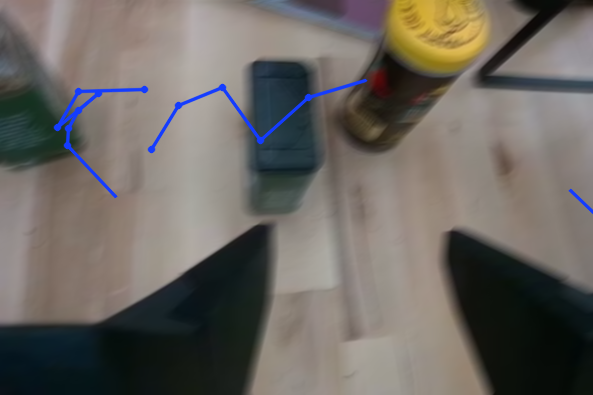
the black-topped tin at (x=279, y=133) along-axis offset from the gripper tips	80 mm.
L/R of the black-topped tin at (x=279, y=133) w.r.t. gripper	Left.
